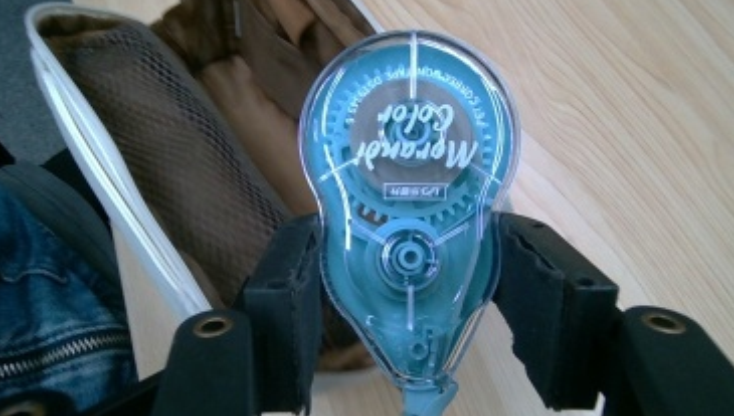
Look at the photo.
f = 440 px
Prompt: What's the range from the camera to point 445,212? Give it in mm.
Response: Roughly 92 mm.

Prompt: How far is the correction tape dispenser at 407,224 located from point 552,382? Give it in mm.
Response: 40 mm or so.

Prompt: Compared with point 547,177, is the correction tape dispenser at 407,224 closer to the camera? (yes/no)
Response: yes

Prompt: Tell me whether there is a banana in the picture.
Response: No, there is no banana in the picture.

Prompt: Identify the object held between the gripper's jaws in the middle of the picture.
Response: It is a teal correction tape dispenser with a clear plastic cover.

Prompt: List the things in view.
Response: Correction tape dispenser, open brown pouch with mesh lining, blue denim item with a zipper, black gripper jaws, light wooden table

